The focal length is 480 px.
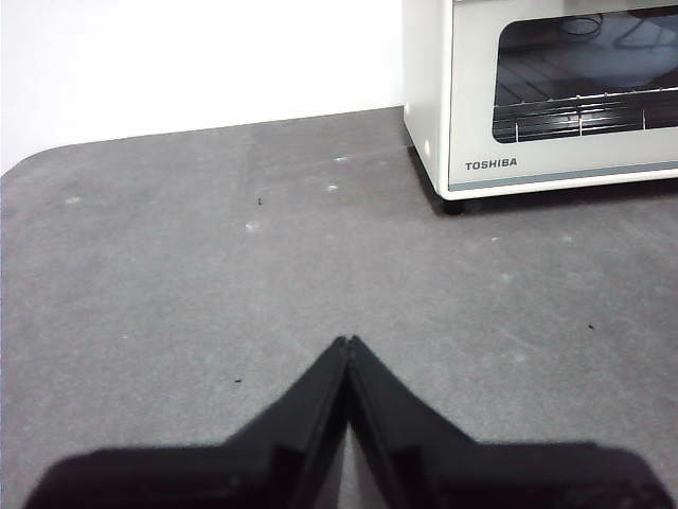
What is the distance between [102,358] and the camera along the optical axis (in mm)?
316

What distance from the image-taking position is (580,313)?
1.021ft

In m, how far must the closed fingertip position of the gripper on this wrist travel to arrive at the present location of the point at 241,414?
0.168

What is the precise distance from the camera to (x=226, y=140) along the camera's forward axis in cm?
65.8

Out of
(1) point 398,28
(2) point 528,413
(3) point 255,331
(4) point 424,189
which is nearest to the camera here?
(2) point 528,413

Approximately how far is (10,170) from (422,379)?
2.109 feet

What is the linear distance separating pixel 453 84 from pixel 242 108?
0.419 metres

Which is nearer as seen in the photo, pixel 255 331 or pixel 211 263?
pixel 255 331

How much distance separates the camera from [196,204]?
500 mm

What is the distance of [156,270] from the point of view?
40.0 centimetres

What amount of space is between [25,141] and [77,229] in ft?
1.072

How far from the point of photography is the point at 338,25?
0.646 m

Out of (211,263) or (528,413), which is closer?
(528,413)

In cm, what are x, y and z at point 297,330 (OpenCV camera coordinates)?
(-3.3, 5.0, 32.2)

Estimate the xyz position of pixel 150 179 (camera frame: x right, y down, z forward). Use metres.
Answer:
(-0.229, -0.088, 0.565)

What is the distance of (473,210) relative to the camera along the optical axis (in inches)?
17.21

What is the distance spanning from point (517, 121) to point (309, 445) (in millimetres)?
351

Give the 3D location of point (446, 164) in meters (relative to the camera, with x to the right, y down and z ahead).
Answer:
(0.081, -0.073, 0.391)

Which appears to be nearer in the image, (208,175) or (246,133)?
(208,175)

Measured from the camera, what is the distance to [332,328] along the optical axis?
12.62 inches

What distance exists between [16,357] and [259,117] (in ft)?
1.560

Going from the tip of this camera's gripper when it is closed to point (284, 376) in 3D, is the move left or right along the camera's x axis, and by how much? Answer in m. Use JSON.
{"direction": "left", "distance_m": 0.038}

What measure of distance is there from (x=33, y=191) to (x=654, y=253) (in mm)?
636

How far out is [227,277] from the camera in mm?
383

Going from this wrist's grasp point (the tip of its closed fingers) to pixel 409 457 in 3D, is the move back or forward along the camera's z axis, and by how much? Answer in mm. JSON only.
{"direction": "back", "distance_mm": 63}

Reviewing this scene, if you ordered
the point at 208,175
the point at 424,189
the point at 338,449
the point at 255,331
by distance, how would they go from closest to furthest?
the point at 338,449, the point at 255,331, the point at 424,189, the point at 208,175

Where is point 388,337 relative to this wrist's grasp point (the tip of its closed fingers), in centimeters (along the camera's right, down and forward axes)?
(2.6, 2.3, 18.4)
